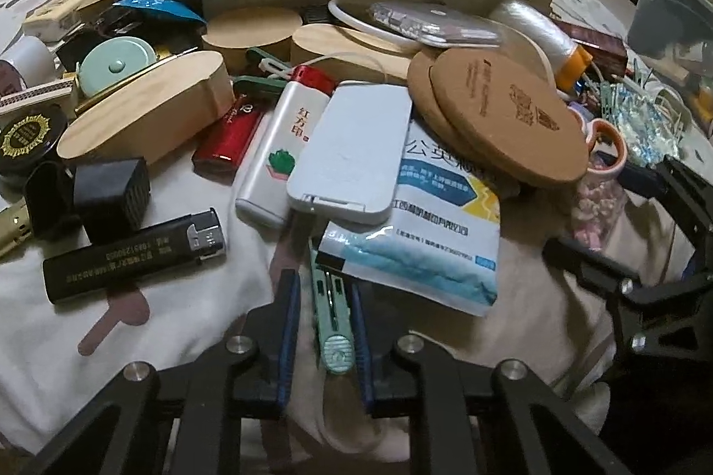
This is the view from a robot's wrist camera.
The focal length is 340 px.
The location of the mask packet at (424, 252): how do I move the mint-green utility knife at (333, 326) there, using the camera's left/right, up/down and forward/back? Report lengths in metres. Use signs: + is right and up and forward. [0.032, 0.023, 0.009]
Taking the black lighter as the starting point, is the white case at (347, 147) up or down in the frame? up
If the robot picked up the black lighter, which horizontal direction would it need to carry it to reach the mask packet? right
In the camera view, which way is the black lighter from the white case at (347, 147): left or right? left
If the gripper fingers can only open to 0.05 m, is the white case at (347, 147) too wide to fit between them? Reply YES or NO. NO
